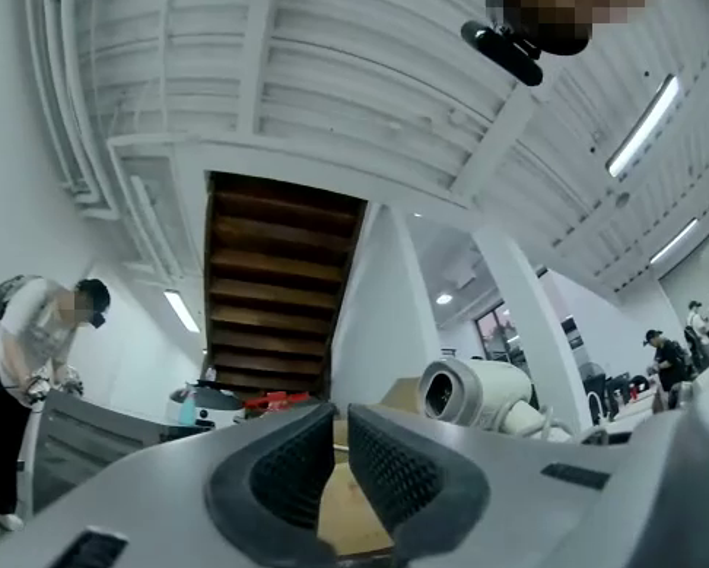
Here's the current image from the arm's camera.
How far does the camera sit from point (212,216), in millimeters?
1519
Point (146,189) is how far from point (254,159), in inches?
38
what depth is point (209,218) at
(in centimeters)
148
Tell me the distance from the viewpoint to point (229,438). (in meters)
0.06
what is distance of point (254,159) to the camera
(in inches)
50
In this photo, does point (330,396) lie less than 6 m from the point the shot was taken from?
yes
